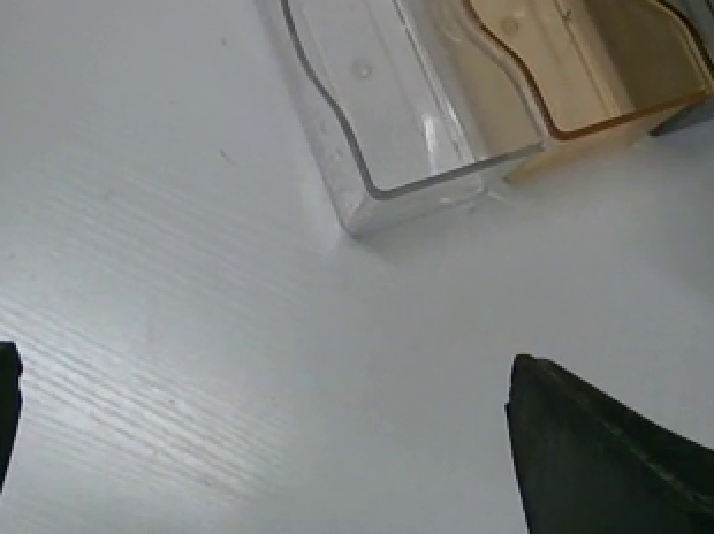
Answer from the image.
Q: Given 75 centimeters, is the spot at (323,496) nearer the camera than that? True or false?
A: true
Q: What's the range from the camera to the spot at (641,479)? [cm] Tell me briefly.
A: Seen from the camera, the spot at (641,479) lies at a depth of 9.4 centimeters.
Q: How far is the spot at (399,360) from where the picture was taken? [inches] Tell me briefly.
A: From where the picture was taken, the spot at (399,360) is about 15.8 inches away.
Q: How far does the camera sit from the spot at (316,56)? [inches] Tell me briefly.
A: In this image, the depth of the spot at (316,56) is roughly 16.9 inches.
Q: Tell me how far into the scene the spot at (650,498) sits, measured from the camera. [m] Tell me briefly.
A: Relative to the camera, the spot at (650,498) sits at a depth of 0.091 meters.
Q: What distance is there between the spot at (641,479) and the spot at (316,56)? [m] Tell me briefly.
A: Between the spot at (641,479) and the spot at (316,56), the distance is 0.359 meters.
